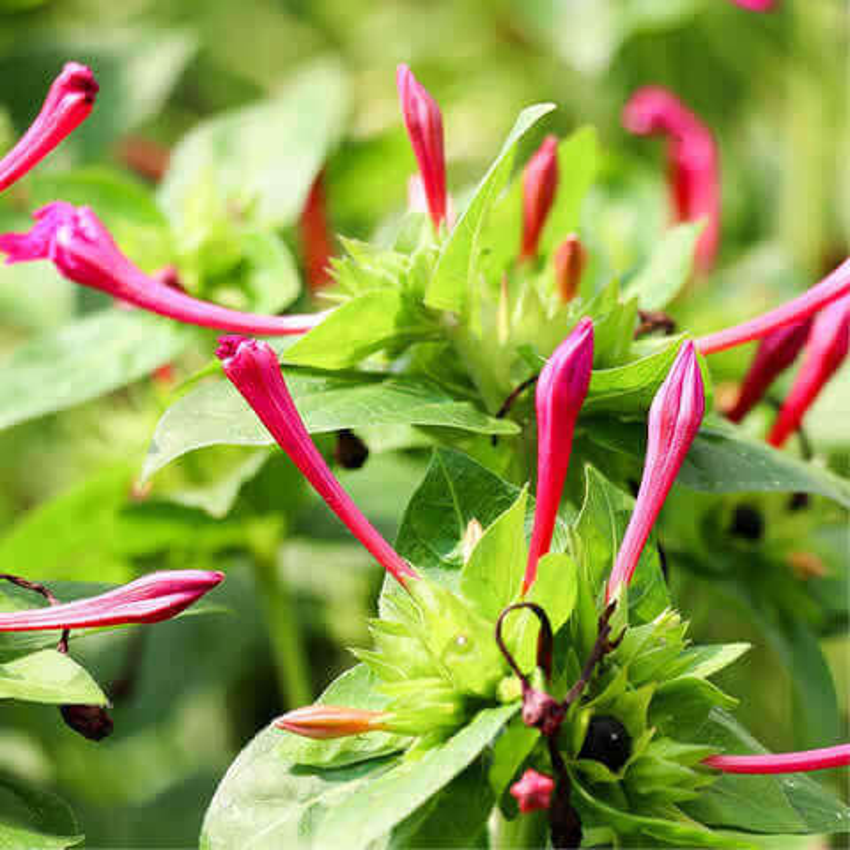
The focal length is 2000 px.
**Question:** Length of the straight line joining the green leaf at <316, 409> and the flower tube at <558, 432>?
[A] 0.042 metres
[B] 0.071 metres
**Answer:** A

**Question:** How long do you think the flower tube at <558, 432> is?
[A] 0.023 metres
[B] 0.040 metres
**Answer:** B

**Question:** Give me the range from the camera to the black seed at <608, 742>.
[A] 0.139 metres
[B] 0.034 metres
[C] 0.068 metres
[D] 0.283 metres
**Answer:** D

